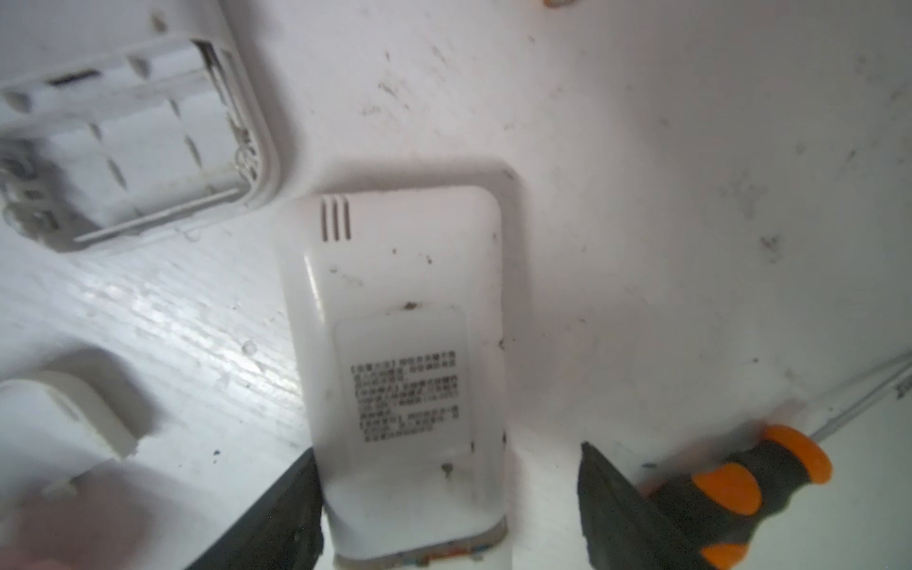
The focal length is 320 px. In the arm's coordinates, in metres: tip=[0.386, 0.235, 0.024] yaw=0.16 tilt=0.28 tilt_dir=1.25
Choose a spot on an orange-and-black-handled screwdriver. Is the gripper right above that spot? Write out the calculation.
Orange-and-black-handled screwdriver: pixel (717, 503)
Where the gripper would land: (451, 462)
Offset right in the picture ≈ 0.091 m
Offset up in the picture ≈ -0.024 m
Picture right, in the arm's axes = (cos(yaw), sin(yaw)) = (cos(0.16), sin(0.16)) = (0.987, 0.159)
Picture up, in the arm's axes = (-sin(yaw), cos(yaw)) = (-0.159, 0.987)
Move = offset right × picture right + offset up × picture up = 0.091 × (0.987, 0.159) + (-0.024) × (-0.159, 0.987) = (0.094, -0.009) m
Goal = tip + move = (0.386, 0.235) + (0.094, -0.009) = (0.480, 0.226) m
Length of the move = √(0.094² + (-0.009)²) = 0.094 m
Lined up (within 0.02 m)? 0.094 ≥ 0.02, so no
